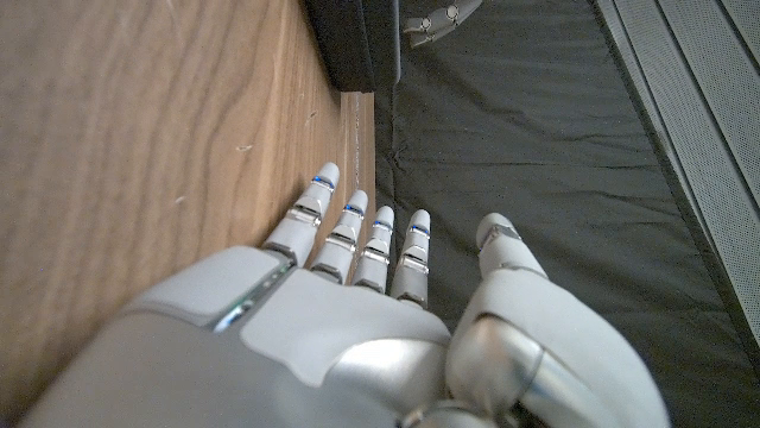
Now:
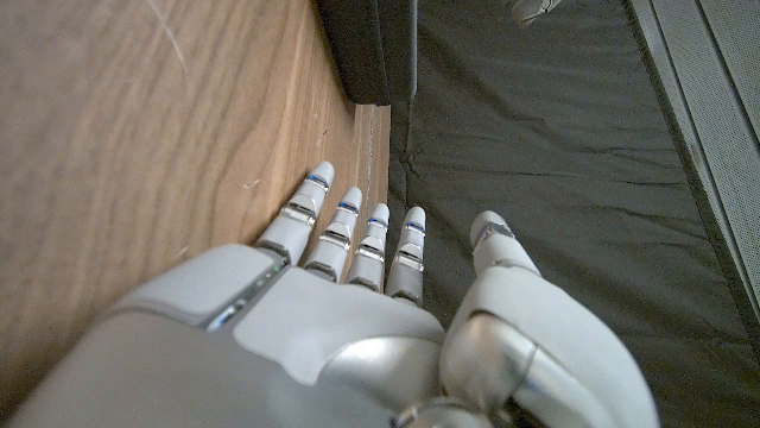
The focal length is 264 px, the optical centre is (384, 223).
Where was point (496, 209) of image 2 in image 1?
[483, 199]
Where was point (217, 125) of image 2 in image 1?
[208, 80]
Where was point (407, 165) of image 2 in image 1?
[394, 162]
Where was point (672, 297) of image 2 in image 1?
[652, 272]
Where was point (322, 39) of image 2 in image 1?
[305, 23]
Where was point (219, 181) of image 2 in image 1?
[212, 137]
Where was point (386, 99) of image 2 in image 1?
[371, 84]
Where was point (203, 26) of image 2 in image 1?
out of view
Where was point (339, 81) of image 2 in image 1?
[323, 69]
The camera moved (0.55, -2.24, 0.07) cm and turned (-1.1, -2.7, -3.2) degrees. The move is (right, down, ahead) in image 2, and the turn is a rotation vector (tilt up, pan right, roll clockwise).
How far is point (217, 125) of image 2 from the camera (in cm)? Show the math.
Match in image 1: (208, 80)
Lens distortion: small, but non-square pixels can throw off triangulation
Depth: about 11.1 cm
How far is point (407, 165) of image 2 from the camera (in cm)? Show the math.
Match in image 1: (394, 162)
Lens distortion: small
Corrected for the turn = (394, 162) rotated by (1.1, 2.7, 3.2) degrees = (410, 157)
Disparity in y = 157 - 165 = -8 px, too small to triangulate
Depth: about 73.6 cm
